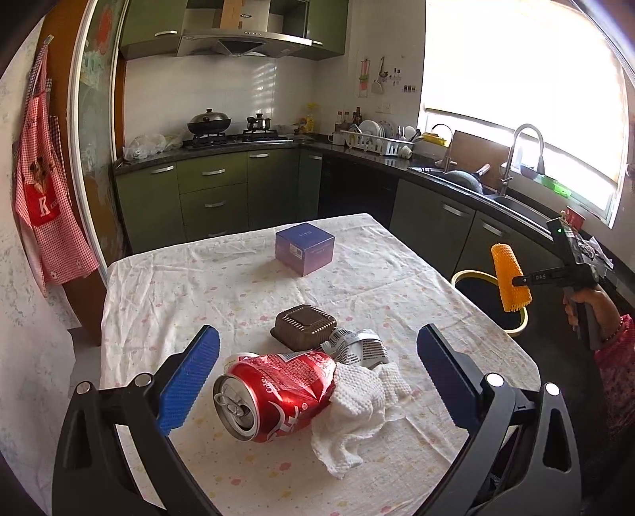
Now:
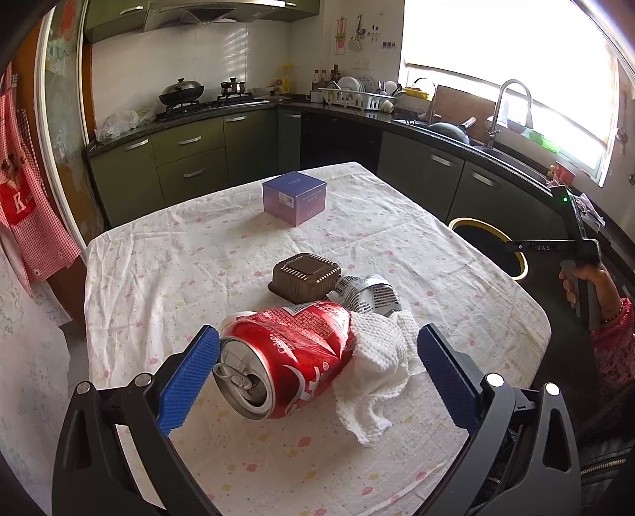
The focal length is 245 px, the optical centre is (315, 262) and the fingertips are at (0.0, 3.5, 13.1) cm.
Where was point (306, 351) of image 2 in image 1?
[291, 392]
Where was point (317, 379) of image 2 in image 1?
[296, 416]
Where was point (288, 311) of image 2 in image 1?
[282, 358]
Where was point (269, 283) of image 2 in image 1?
[271, 328]
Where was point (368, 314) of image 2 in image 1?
[352, 366]
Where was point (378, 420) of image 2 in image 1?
[349, 456]
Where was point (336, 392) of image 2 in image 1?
[313, 428]
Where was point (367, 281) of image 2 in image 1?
[358, 335]
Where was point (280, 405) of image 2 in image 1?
[263, 432]
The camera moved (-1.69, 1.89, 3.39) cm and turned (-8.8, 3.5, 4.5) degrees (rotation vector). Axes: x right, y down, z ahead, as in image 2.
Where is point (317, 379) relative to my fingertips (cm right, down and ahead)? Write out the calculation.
Same point in image 1: (296, 416)
Lens distortion: significant, but it mostly cancels in the depth
With the camera's turn undone = (296, 416) rotated by (8.8, -3.5, -4.5) degrees = (293, 370)
Shift in x = 293 − 317 = -24 px
Pixels from centre = 293 − 315 = -22 px
Depth = (focal length × move right − pixels from centre × move ahead) / shift = (245 × (-1.69) − (-22) × 3.39) / (-24) = (-414.05 − (-74.58)) / (-24) = -339.47 / (-24) = 14.1 cm
Right of the camera ≈ 0.1 cm
Down from the camera ≈ 7.4 cm
Offset = (right, down, depth) − fingertips = (0.1, 7.4, 14.1) − (0.0, 3.5, 13.1) = (0.1, 3.9, 1.0) cm
Would closing now pinch that exact spot? no
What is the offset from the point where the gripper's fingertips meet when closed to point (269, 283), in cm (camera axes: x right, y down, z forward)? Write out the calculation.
Same point in image 1: (271, 328)
Lens distortion: too large to triangulate
Depth ≈ 27.4 cm
Right of the camera = (x − centre x) × depth / focal length = (269 − 315) × 27.4 / 245 = -5.1 cm
Down from the camera = (y − centre y) × depth / focal length = (283 − 262) × 27.4 / 245 = 2.3 cm
Offset = (right, down, depth) − fingertips = (-5.1, 2.3, 27.4) − (0.0, 3.5, 13.1) = (-5.1, -1.2, 14.3) cm
Would closing now pinch that exact spot? no
